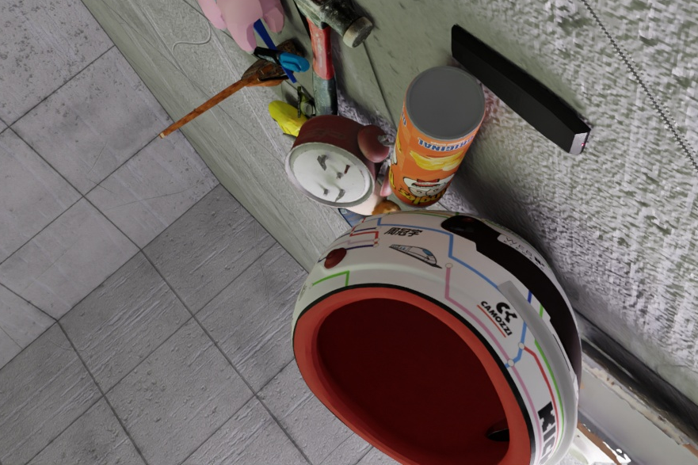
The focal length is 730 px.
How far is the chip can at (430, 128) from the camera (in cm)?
65.2
